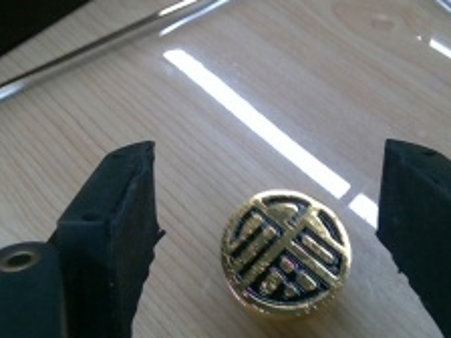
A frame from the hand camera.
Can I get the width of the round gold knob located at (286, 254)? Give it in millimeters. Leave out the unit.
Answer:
32
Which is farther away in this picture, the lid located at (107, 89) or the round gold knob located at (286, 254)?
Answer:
lid
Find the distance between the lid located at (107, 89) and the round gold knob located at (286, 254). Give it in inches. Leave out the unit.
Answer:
4.3
